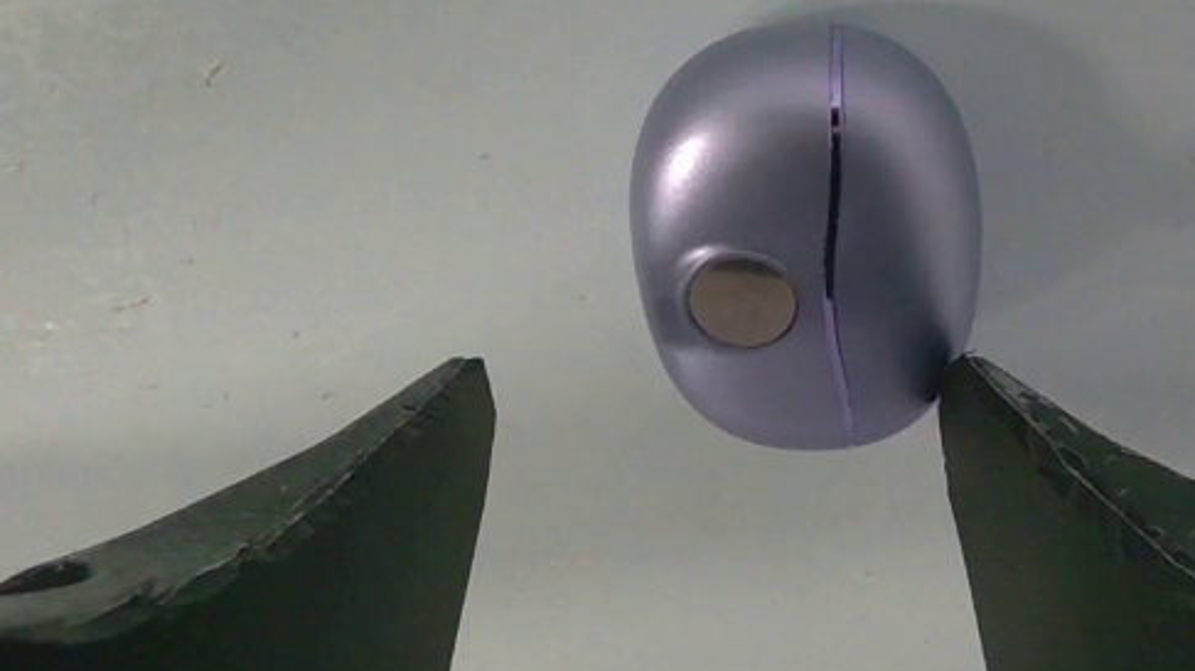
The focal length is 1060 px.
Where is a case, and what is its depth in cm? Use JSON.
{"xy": [810, 234], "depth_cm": 13.5}
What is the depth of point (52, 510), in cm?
21.6
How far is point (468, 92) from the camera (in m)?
0.158
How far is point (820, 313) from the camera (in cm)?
13.9
